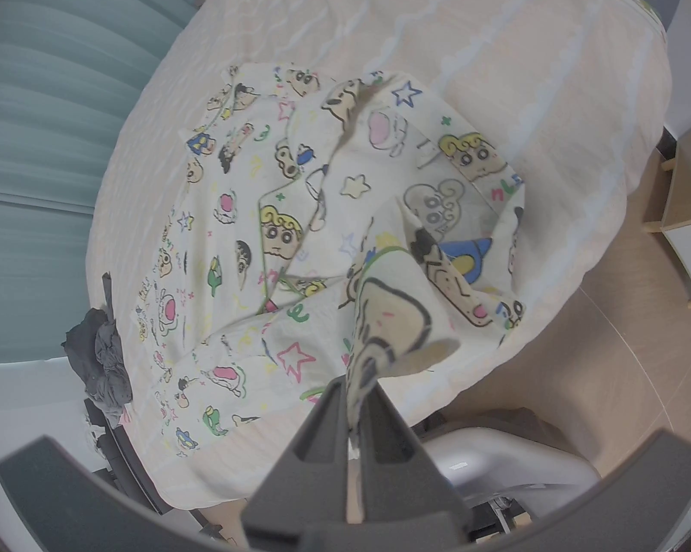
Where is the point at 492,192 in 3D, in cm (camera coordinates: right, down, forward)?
(9.9, -5.5, 12.7)

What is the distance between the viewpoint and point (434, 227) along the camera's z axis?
0.146m

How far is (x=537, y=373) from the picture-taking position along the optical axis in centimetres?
42.2

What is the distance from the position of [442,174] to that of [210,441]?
41.1 cm

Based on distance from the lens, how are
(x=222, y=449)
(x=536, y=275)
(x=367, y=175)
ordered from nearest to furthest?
(x=536, y=275) → (x=367, y=175) → (x=222, y=449)

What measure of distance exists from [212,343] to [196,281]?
8.6 centimetres

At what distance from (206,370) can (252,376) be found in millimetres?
68

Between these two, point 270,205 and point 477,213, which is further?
point 270,205

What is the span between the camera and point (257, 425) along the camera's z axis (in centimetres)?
21.9

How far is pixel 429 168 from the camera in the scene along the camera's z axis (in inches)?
5.71

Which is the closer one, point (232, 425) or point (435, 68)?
point (435, 68)

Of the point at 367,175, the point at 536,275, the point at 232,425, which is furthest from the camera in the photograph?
the point at 232,425

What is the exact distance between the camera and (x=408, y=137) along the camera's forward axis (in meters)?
0.152

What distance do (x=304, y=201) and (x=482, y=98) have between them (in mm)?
170

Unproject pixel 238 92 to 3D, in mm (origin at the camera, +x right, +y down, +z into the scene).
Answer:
(-136, -229, 209)

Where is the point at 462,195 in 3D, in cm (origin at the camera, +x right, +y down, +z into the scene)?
(8.1, -5.5, 13.7)

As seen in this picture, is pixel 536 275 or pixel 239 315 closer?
pixel 536 275

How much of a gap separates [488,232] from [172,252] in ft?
1.280

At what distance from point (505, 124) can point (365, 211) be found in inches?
4.96

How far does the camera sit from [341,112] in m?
0.149

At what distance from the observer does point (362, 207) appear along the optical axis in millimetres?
160

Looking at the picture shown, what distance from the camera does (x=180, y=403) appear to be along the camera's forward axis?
9.54 inches

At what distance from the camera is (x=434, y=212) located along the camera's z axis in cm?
14.6
